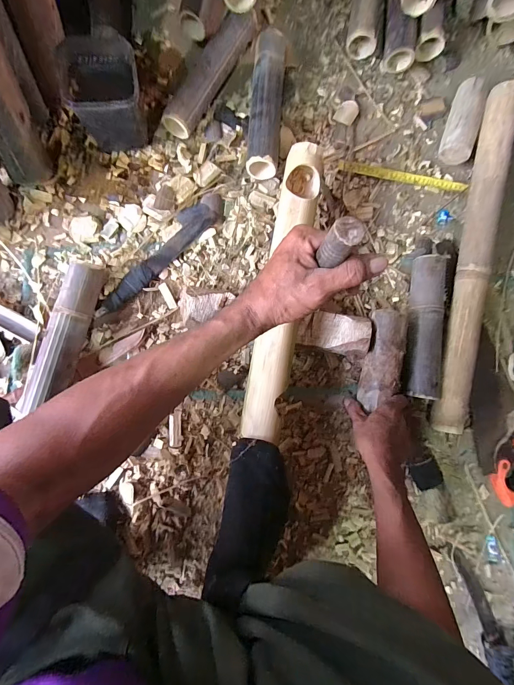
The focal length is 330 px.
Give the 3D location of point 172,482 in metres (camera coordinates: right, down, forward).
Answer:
(-0.145, 0.241, 0.559)

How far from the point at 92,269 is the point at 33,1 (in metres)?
0.382

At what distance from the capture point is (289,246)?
300 mm

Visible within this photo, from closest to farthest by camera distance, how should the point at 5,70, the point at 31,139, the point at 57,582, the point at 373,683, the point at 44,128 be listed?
the point at 373,683 → the point at 57,582 → the point at 5,70 → the point at 31,139 → the point at 44,128

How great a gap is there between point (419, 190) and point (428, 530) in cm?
65.6

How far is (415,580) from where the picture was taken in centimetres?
37.8

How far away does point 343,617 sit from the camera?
0.228 meters

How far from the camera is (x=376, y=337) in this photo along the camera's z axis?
0.569 m

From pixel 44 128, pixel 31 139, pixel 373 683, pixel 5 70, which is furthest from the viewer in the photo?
pixel 44 128

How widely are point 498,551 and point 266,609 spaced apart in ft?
1.875

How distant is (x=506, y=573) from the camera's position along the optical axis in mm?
604

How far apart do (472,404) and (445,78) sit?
0.670 m

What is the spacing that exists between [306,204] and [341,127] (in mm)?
252

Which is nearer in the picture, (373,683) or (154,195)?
(373,683)

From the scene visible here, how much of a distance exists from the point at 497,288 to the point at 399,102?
0.429 meters

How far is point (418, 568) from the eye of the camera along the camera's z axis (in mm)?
385

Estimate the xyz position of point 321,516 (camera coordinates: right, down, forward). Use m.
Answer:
(0.116, 0.314, 0.588)

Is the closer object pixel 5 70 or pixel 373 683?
pixel 373 683

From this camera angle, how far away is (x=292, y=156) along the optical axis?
0.534 meters

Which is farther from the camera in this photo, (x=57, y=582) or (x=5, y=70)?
(x=5, y=70)

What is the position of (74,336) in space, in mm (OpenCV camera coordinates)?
(-294, -9, 525)

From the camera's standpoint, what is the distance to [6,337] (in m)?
0.553

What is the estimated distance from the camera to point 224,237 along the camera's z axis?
23.86 inches
